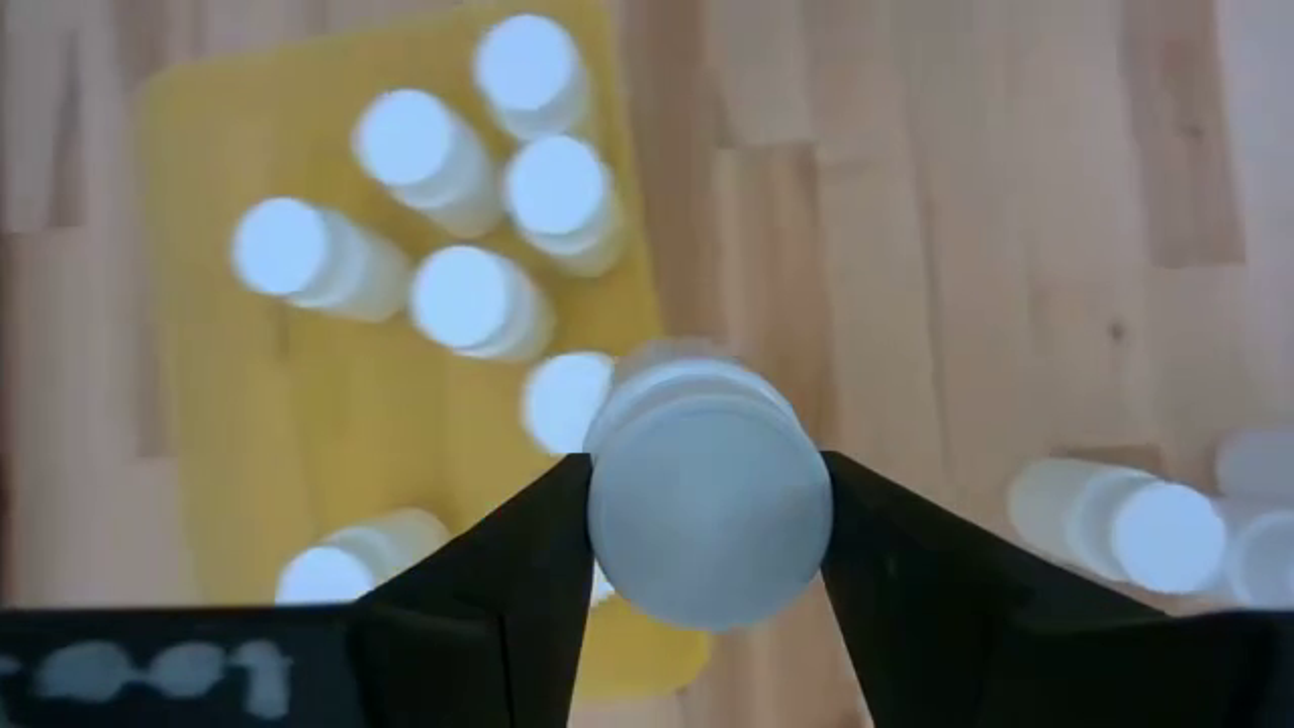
Question: To slide the bottle near (x=312, y=261) away from the centre of the photo, which side of it should I push, left or right?
Answer: right

Question: After turning this image 90 degrees to the right, is the bottle near (x=312, y=261) in the bottom or top half?
Answer: top

